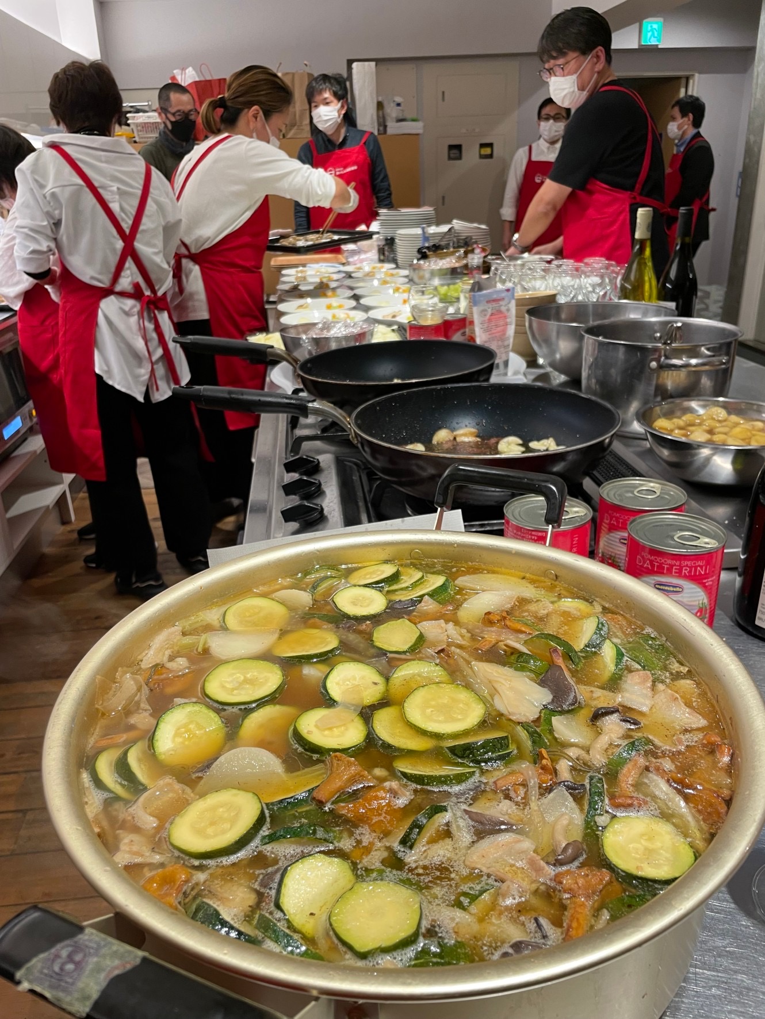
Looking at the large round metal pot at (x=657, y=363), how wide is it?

About 0.7 feet

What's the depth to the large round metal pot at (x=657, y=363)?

About 4.5 feet

